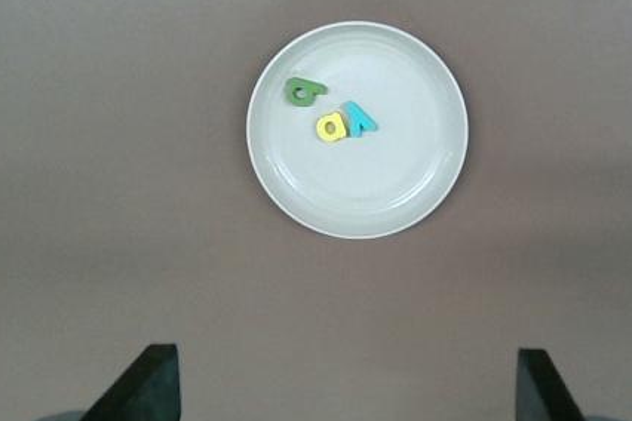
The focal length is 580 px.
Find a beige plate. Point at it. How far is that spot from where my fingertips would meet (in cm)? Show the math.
Where the fingertips would meet: pixel (353, 360), depth: about 16.4 cm
Beige plate: pixel (374, 186), depth: about 54.5 cm
Ahead = object depth - fingertip depth = 54.5 - 16.4 = 38.1 cm
Right of the fingertips: about -0.5 cm
Down from the fingertips: about -2.8 cm
Total distance = sqrt(ahead^2 + right^2 + down^2) = sqrt(38.1^2 + (-0.5)^2 + (-2.8)^2) = 38.2 cm
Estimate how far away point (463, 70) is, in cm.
52.9
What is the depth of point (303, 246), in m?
0.561
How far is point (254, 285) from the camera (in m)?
0.569
